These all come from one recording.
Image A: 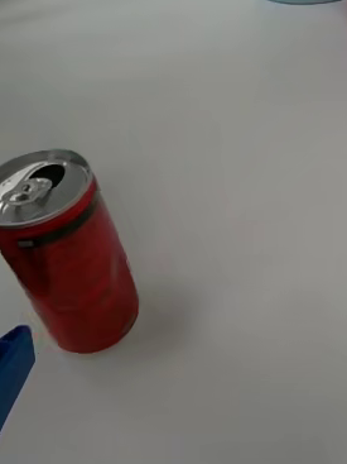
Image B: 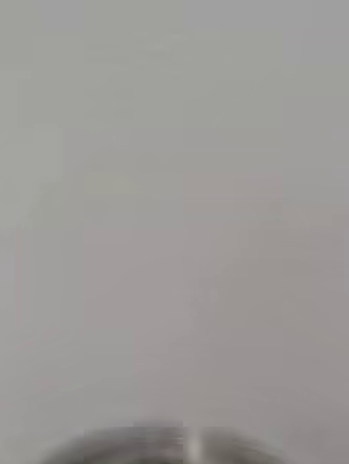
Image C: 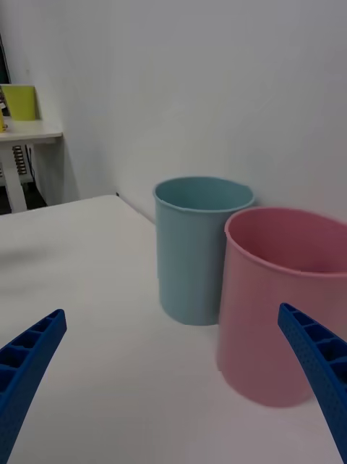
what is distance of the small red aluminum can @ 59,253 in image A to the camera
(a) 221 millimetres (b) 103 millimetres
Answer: (a)
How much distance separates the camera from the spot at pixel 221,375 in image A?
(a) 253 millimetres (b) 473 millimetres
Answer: (a)
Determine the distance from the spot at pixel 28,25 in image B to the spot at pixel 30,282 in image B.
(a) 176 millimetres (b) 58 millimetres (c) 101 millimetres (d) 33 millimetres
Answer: (c)
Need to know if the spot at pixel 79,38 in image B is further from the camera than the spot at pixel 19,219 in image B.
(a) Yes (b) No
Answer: (b)
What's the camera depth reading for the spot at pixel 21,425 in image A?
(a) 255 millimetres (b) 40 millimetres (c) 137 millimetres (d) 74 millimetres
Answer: (a)
